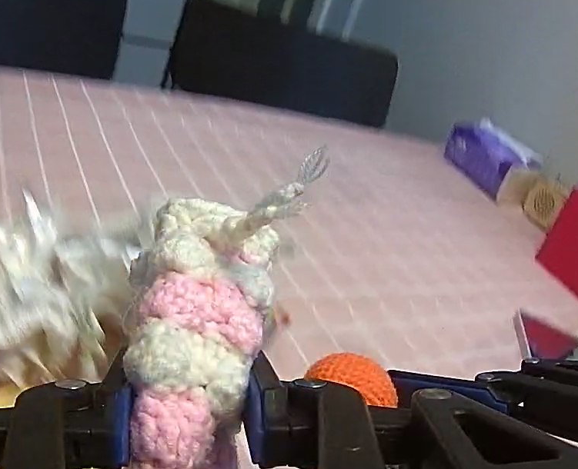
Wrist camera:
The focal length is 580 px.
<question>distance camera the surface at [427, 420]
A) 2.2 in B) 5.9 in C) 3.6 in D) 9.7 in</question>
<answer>C</answer>
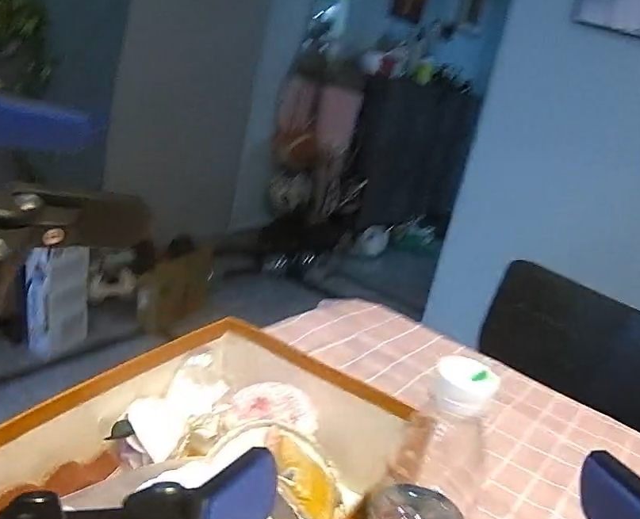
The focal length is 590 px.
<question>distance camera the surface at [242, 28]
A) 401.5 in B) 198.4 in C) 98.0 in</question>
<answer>C</answer>
